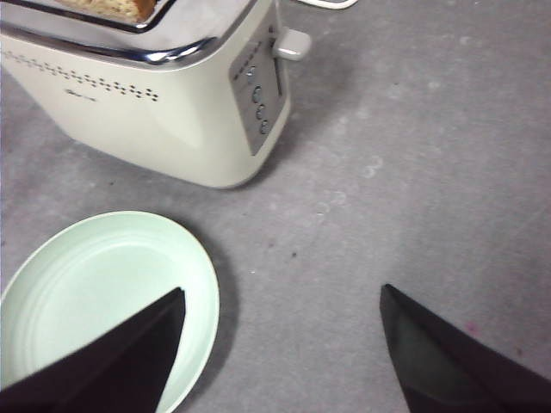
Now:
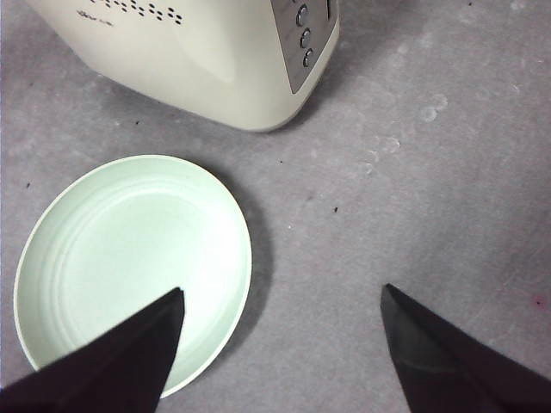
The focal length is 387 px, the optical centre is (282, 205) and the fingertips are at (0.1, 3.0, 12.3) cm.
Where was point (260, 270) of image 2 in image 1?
[226, 313]
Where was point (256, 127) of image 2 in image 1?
[221, 185]
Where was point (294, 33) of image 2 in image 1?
[251, 107]
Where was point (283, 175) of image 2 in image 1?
[246, 226]
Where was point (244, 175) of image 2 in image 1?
[211, 227]
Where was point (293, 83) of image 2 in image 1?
[252, 148]
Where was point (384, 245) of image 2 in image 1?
[337, 285]
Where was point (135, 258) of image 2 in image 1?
[107, 308]
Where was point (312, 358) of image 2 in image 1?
[277, 393]
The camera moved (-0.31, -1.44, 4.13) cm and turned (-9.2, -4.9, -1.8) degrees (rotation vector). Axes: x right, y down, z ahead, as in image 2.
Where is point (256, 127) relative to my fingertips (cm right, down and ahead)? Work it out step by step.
Same point in image 1: (221, 185)
Lens distortion: small
With the camera's turn undone = (221, 185) rotated by (9.2, 4.9, 1.8) degrees = (255, 121)
Disparity in y = 121 - 127 = -6 px, too small to triangulate
Depth by eye ≈ 33.1 cm
Right of the camera = (x - centre x) * depth / focal length = (256 - 282) * 33.1 / 387 = -2.2 cm
Down from the camera = (y - centre y) * depth / focal length = (127 - 205) * 33.1 / 387 = -6.7 cm
From the fingertips = (right, down, depth) - fingertips = (-2.2, -6.7, 33.1) - (0.1, 3.0, 12.3) = (-2.3, -9.7, 20.8) cm
If I closed now, would that point be between the fingertips? no
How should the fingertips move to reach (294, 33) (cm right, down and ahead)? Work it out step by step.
Same point in image 1: (251, 107)
Lens distortion: small
With the camera's turn undone = (251, 107) rotated by (9.2, 4.9, 1.8) degrees = (288, 37)
Disparity in x = 288 - 294 = -6 px, too small to triangulate
Depth by eye ≈ 26.7 cm
Right of the camera = (x - centre x) * depth / focal length = (294 - 282) * 26.7 / 387 = 0.8 cm
Down from the camera = (y - centre y) * depth / focal length = (33 - 205) * 26.7 / 387 = -11.9 cm
From the fingertips = (right, down, depth) - fingertips = (0.8, -11.9, 26.7) - (0.1, 3.0, 12.3) = (0.7, -14.9, 14.4) cm
If I closed now, would that point be between the fingertips? no
